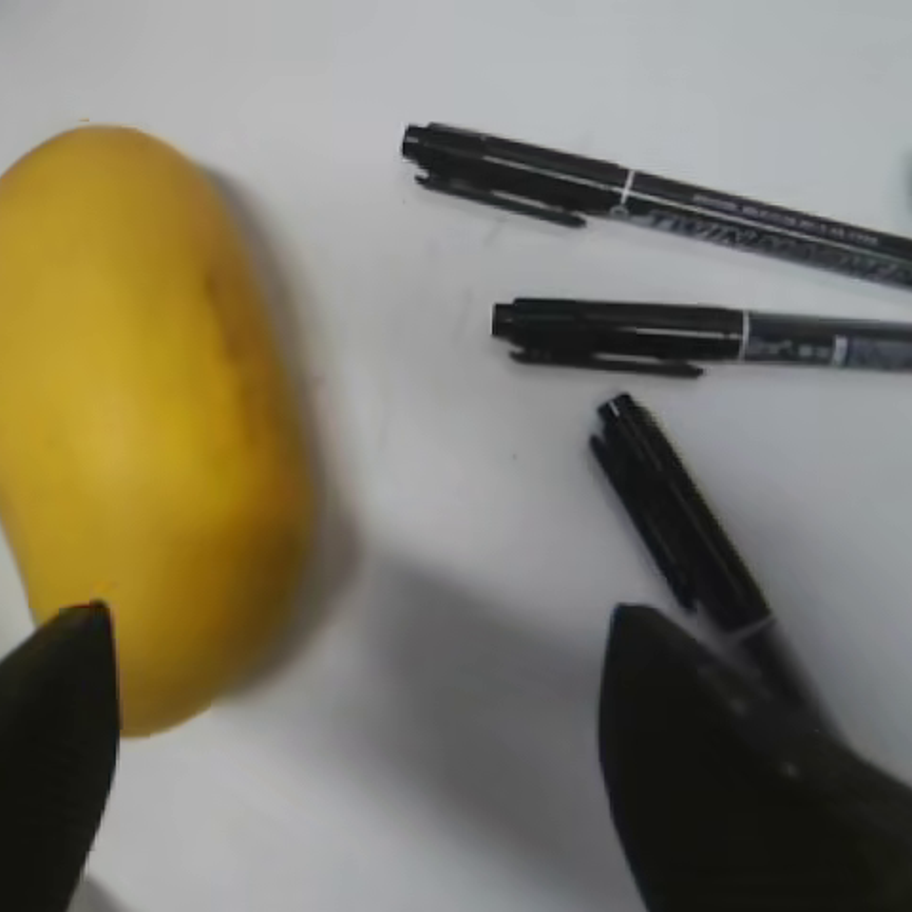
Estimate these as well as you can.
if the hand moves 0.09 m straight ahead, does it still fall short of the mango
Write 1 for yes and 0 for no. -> 0
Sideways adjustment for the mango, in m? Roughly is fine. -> Left: 0.04 m.
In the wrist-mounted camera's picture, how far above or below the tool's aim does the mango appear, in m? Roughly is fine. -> Up: 0.02 m.
